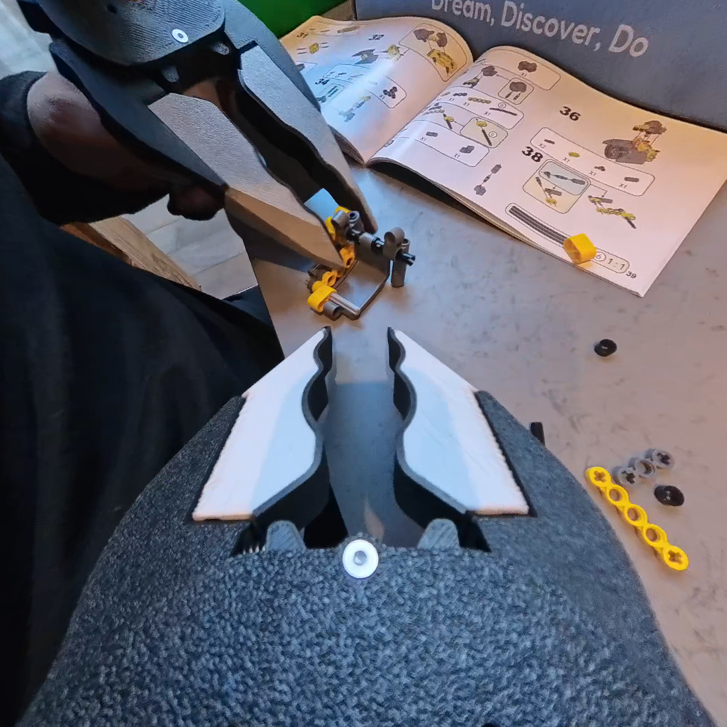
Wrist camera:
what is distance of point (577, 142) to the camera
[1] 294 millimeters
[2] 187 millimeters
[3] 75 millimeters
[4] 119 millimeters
[2] 187 millimeters
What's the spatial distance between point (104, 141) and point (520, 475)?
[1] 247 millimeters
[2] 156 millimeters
[1] 247 millimeters
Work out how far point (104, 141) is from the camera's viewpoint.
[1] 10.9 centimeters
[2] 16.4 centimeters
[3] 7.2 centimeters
[2] 16.4 centimeters
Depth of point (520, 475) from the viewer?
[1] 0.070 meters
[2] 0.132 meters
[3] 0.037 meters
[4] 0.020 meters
[1] 0.070 meters
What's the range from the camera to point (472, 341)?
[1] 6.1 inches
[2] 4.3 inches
[1] 6.1 inches
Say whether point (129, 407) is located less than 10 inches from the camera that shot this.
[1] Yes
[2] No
[1] Yes
